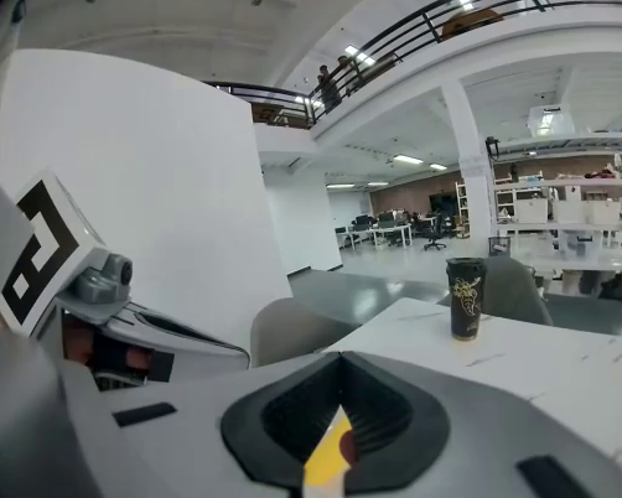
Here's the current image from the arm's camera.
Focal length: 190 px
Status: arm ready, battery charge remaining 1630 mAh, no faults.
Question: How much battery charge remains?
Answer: The battery has 1630 mAh remaining.

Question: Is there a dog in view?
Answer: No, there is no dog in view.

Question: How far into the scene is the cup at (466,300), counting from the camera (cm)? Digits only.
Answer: 29.9

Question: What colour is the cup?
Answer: Black with a gold design.

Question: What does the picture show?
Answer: A gripper's view of a bright indoor workspace with a marble-patterned table, chairs, desks, shelves and a railed upper level.

